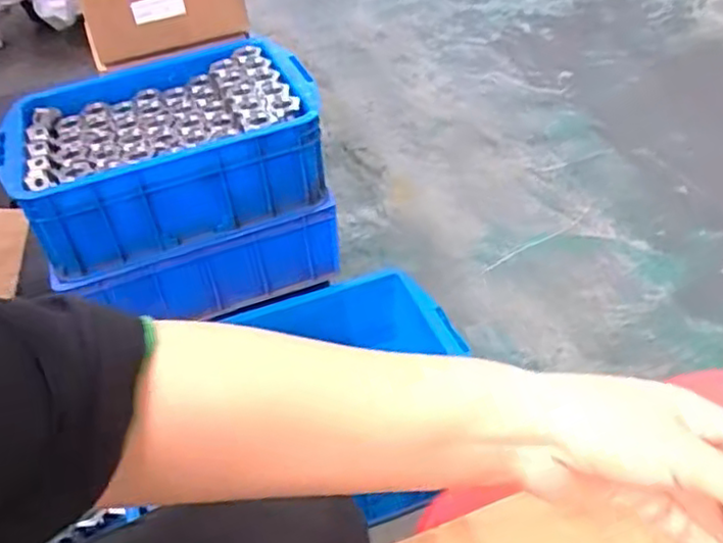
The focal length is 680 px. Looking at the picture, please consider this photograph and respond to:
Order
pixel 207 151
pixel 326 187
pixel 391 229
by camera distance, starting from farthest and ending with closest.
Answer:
pixel 391 229 > pixel 326 187 > pixel 207 151

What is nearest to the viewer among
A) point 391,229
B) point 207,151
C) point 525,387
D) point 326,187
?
point 525,387

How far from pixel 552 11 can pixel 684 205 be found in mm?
1077

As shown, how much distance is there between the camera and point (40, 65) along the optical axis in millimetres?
2417

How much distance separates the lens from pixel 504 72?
6.210ft

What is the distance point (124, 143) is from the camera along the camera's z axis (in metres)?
0.950

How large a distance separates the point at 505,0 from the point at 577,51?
53.6 cm

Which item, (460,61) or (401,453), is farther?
(460,61)

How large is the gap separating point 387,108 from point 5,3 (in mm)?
1622

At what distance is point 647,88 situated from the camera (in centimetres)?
178.9

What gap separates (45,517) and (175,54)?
94.3 centimetres

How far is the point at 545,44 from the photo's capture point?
2025 millimetres

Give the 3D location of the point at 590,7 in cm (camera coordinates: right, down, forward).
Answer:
(73.9, -85.6, 222.7)

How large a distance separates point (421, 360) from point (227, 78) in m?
0.808

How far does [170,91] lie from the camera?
3.461 ft

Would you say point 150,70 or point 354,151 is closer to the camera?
point 150,70

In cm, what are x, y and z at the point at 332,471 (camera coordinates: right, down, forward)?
(-1.4, 9.3, 32.3)

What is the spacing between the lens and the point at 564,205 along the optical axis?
1.448 m

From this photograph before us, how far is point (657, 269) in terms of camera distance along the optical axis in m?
1.277

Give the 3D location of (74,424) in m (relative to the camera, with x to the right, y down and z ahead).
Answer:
(-0.119, 0.063, 0.277)

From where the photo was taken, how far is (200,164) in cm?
87.1

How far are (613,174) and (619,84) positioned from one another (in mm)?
418
